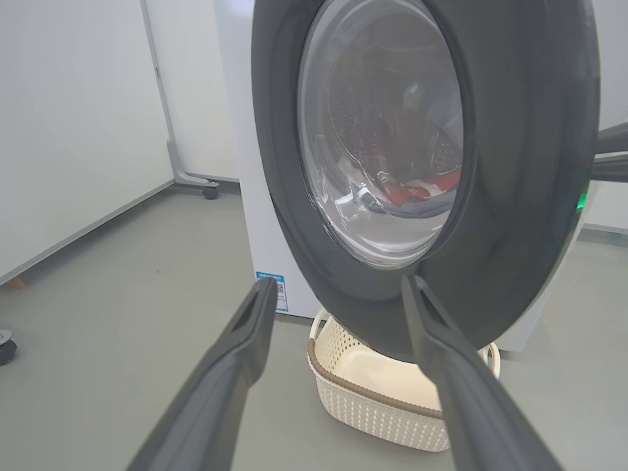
Between the spot at 245,204 and the spot at 45,138, which is further from where the shot was taken?
=> the spot at 45,138
Give the depth of the spot at 302,387 relative to the camera.
=> approx. 585 mm
Ranking the spot at 131,333 and the spot at 165,69 by distance from the camera, which comes out farther?
=> the spot at 165,69
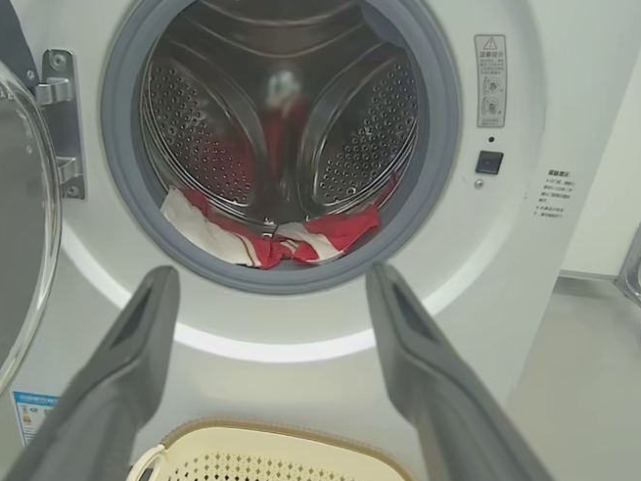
Between the spot at 545,368 and the spot at 354,100, which is further from where the shot was taken?
=> the spot at 545,368
Give the depth of the spot at 320,442 relative to the camera.
=> approx. 528 mm
Ranking the spot at 309,107 and the spot at 5,245 by distance from the camera, which comes out farther?
=> the spot at 309,107
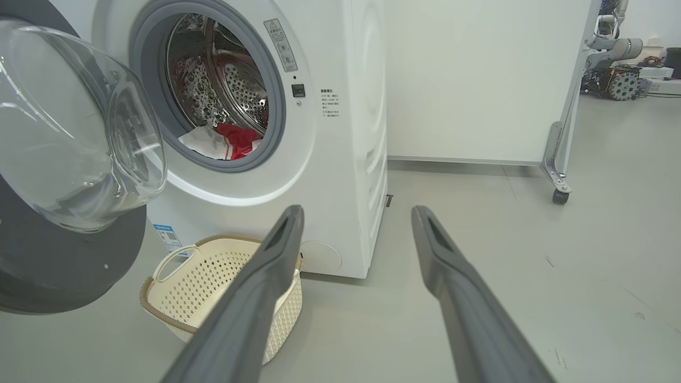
Between the spot at 462,162 and the spot at 551,237, which is further from where the shot was taken?
=> the spot at 462,162
Give the depth of the spot at 376,185 relative to the camera.
=> approx. 765 mm
Ranking the spot at 48,268 and the spot at 503,104 by distance from the camera, which comes out farther?
=> the spot at 503,104
